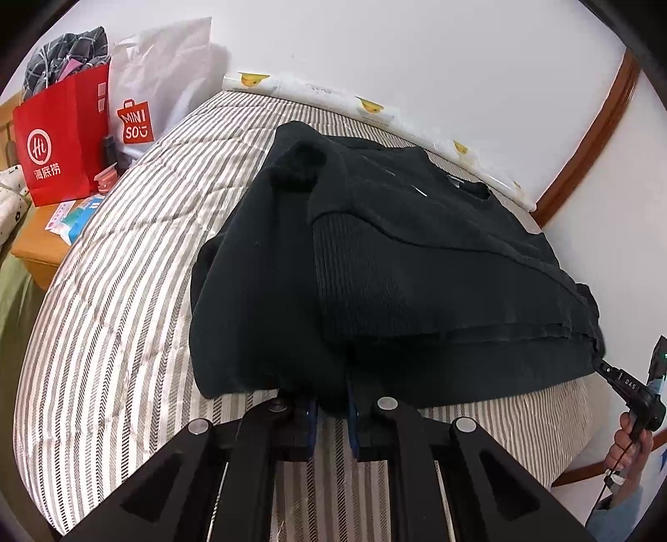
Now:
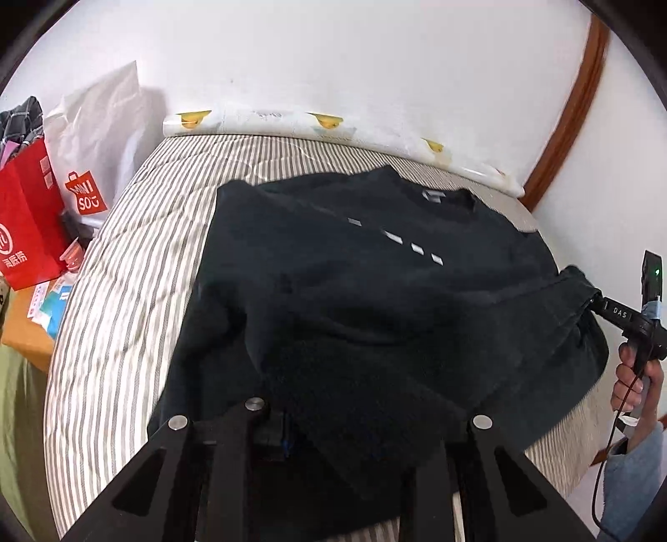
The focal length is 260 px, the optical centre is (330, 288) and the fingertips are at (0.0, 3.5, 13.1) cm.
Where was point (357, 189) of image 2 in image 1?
[392, 158]
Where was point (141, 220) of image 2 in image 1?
[203, 137]
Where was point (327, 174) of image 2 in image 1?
[368, 141]
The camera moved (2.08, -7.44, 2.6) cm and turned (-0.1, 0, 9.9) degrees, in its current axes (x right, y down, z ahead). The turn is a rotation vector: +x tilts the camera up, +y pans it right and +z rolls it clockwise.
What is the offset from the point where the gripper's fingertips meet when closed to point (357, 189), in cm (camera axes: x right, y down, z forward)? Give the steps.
In image 1: (392, 158)
Lens distortion: too large to triangulate
Estimated depth ≈ 28.7 cm
Right of the camera ≈ 3.2 cm
Down from the camera ≈ -11.7 cm
Offset = (right, down, depth) − fingertips = (3.2, -11.7, 28.7) − (0.0, 3.5, 13.1) = (3.2, -15.2, 15.6) cm
If I closed now, would that point be between the fingertips? no
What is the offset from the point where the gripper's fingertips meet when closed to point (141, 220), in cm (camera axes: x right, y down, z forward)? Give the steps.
In image 1: (203, 137)
Lens distortion: too large to triangulate
Estimated depth ≈ 20.8 cm
Right of the camera ≈ -19.5 cm
Down from the camera ≈ -7.0 cm
Offset = (right, down, depth) − fingertips = (-19.5, -7.0, 20.8) − (0.0, 3.5, 13.1) = (-19.5, -10.5, 7.7) cm
If I closed now, would that point be between the fingertips? no
